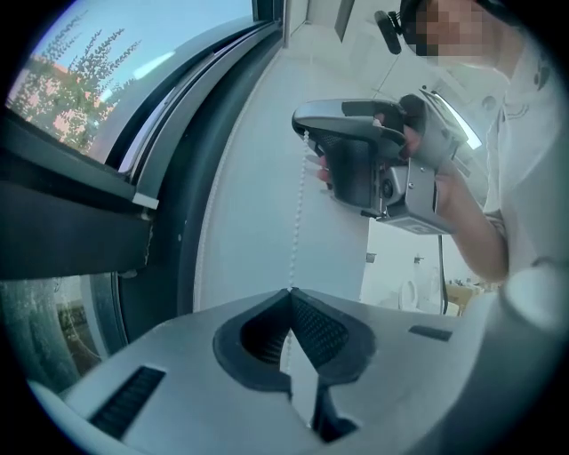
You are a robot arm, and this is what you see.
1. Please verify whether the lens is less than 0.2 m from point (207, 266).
Yes
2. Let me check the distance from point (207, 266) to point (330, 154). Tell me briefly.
~0.195 m
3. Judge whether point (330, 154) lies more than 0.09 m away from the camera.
Yes
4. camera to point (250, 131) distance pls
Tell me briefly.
Estimated at 0.185 m.
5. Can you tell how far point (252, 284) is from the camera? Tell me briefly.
Point (252, 284) sits about 0.158 m away.
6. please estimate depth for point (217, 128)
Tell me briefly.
Close to 0.153 m.
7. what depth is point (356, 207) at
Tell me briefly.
0.135 m.
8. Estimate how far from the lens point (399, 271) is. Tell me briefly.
Roughly 1.590 m.
